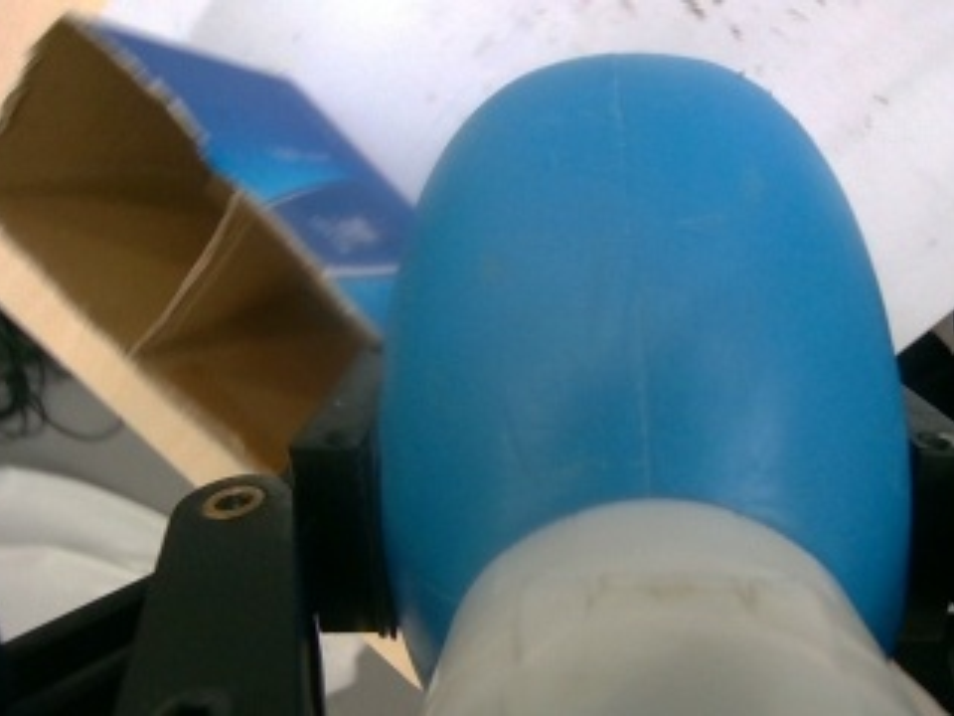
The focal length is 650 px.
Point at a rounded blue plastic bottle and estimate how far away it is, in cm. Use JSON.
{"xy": [642, 353], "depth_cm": 6.8}
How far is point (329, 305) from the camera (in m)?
0.42
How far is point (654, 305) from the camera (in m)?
0.07
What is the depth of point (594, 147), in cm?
7.8
